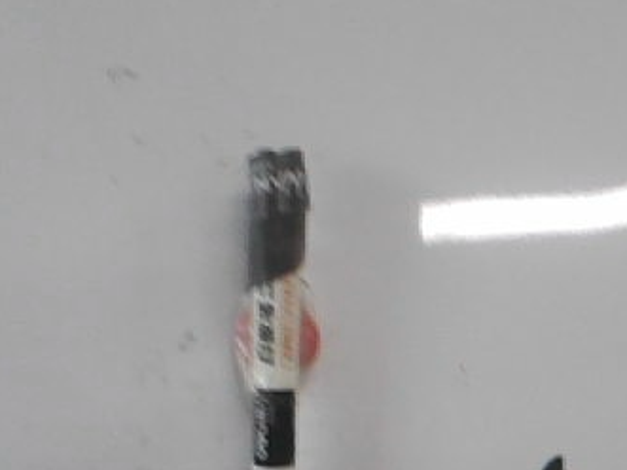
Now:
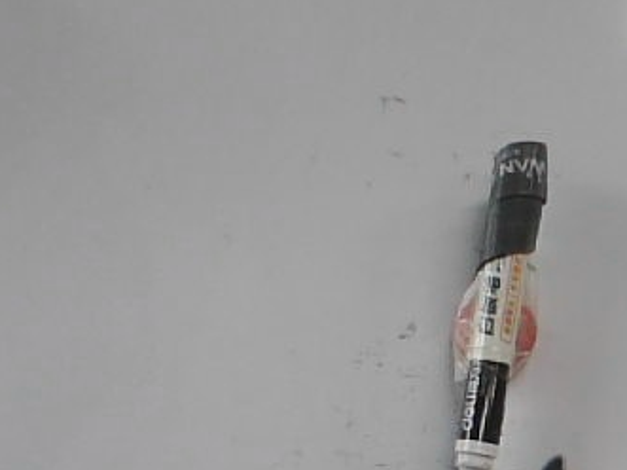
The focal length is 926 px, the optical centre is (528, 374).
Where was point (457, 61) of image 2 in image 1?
[189, 24]
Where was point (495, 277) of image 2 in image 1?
[267, 303]
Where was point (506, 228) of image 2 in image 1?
[272, 253]
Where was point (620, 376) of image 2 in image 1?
[409, 364]
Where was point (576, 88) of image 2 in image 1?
[331, 51]
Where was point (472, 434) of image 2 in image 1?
[267, 463]
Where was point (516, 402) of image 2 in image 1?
[309, 406]
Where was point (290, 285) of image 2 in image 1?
[47, 305]
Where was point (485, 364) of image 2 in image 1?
[270, 394]
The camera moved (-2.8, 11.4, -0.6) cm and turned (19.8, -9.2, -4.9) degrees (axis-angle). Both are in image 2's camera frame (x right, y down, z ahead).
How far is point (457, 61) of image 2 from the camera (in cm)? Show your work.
In image 1: (189, 24)
Lens distortion: small
Corrected for the turn = (189, 24) rotated by (-19.8, 9.2, 4.9) degrees = (382, 348)
Parallax in y = 348 - 61 = 287 px
Pixels from centre = 348 - 374 = -26 px
Depth = (focal length × move down - pixels from centre × move ahead) / parallax = (926 × 11.4 - (-26) × (-0.6)) / 287 = (10556.4 - 15.6) / 287 = 10540.8 / 287 = 36.7 cm
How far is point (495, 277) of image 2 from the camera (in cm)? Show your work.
In image 1: (267, 303)
Lens distortion: small
Corrected for the turn = (267, 303) rotated by (-19.8, 9.2, 4.9) degrees = (411, 611)
Parallax in y = 611 - 277 = 334 px
Pixels from centre = 611 - 374 = 237 px
Depth = (focal length × move down - pixels from centre × move ahead) / parallax = (926 × 11.4 - 237 × (-0.6)) / 334 = (10556.4 - (-142.2)) / 334 = 10698.6 / 334 = 32.0 cm
